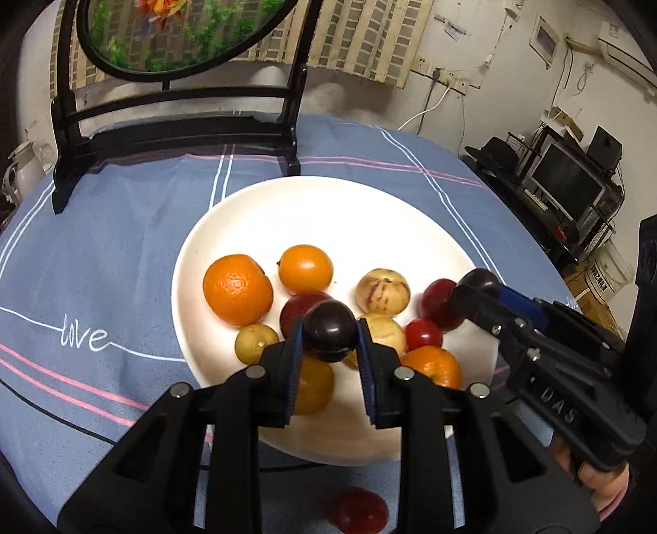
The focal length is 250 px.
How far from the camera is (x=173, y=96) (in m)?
0.218

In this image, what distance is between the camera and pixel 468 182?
0.417 meters

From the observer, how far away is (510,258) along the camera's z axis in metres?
0.289

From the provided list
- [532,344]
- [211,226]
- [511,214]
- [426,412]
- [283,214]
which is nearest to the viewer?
[426,412]

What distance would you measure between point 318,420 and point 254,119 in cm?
33.5

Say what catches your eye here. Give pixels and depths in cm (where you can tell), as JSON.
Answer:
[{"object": "lone red fruit", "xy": [361, 509]}, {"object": "blue striped cloth", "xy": [103, 255]}, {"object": "dark plum", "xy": [329, 335], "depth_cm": 10.1}, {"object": "white plate", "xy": [329, 214], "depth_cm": 24.9}]

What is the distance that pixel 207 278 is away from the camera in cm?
13.3

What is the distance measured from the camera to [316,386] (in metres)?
0.113

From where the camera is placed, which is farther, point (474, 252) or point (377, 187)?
point (377, 187)

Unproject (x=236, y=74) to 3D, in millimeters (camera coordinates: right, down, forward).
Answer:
(-332, -671, 681)

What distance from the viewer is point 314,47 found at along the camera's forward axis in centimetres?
61.1

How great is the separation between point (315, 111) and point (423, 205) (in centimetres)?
78.4

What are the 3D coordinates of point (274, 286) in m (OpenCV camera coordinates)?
(-0.041, 0.020, 0.188)

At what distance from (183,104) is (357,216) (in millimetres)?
892

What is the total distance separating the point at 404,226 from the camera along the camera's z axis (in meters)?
0.255

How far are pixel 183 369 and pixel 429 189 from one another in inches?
14.68

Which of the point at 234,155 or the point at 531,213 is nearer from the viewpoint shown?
the point at 234,155

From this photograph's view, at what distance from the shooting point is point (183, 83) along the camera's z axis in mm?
638
